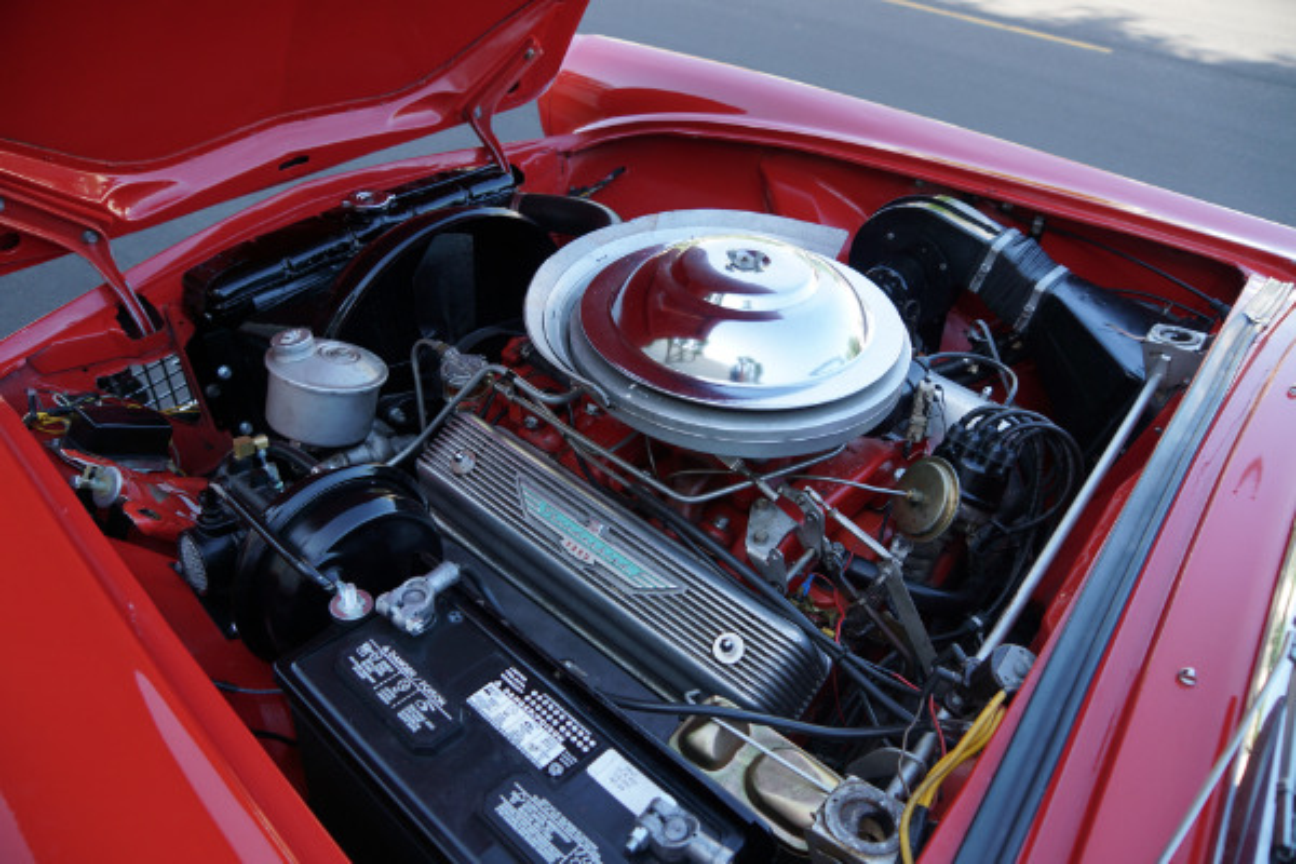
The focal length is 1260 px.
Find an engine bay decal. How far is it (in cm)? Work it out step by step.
Location: (592, 545)
Edges: (519, 491), (672, 592)
Size in pixels = √((672 − 519)² + (592 − 491)²) = 183 px
True size ≈ 17.9 cm
Distance from the camera = focal length × true size / size in pixels = 1260 × 17.9 / 183 = 123.2 cm
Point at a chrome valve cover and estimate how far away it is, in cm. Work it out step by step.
Location: (614, 575)
Edges: (428, 450), (808, 700)
Size in pixels = √((808 − 428)² + (700 − 450)²) = 455 px
True size ≈ 44.0 cm
Distance from the camera = focal length × true size / size in pixels = 1260 × 44.0 / 455 = 121.8 cm
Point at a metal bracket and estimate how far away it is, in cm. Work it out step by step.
Location: (906, 612)
Edges: (886, 560), (929, 672)
Size in pixels = √((929 − 886)² + (672 − 560)²) = 120 px
True size ≈ 11.1 cm
Distance from the camera = focal length × true size / size in pixels = 1260 × 11.1 / 120 = 116.5 cm
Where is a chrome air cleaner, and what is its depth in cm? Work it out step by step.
Location: (722, 331)
Edges: (528, 297), (908, 370)
Size in pixels = √((908 − 528)² + (370 − 297)²) = 387 px
True size ≈ 37.4 cm
Distance from the camera = focal length × true size / size in pixels = 1260 × 37.4 / 387 = 121.8 cm
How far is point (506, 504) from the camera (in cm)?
128.6
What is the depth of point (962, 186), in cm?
161.2
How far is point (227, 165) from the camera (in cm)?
135.6
